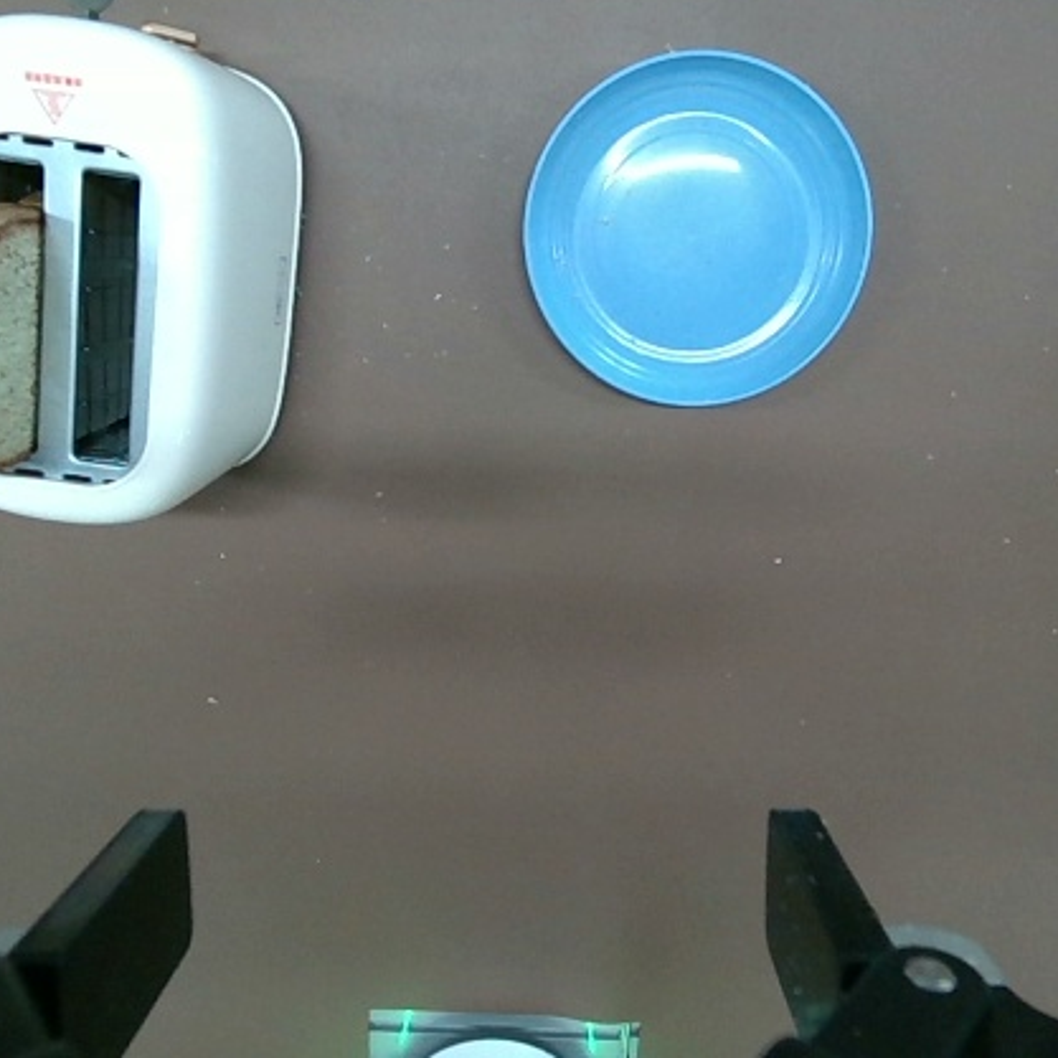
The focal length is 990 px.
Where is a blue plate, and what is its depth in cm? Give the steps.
Pixel: (701, 209)
Opposite edges: (698, 52), (698, 404)
Apparent span = 404 - 52 = 352 px
True span: about 19.7 cm
Distance from the camera = focal length * true span / apparent span = 990 * 19.7 / 352 = 55.4 cm
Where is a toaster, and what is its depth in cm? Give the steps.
Pixel: (161, 158)
Opposite edges: (109, 24), (109, 521)
Apparent span = 521 - 24 = 497 px
True span: about 21.6 cm
Distance from the camera = focal length * true span / apparent span = 990 * 21.6 / 497 = 43.0 cm
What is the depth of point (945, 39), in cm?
55.9
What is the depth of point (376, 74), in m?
0.560
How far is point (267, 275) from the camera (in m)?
0.519
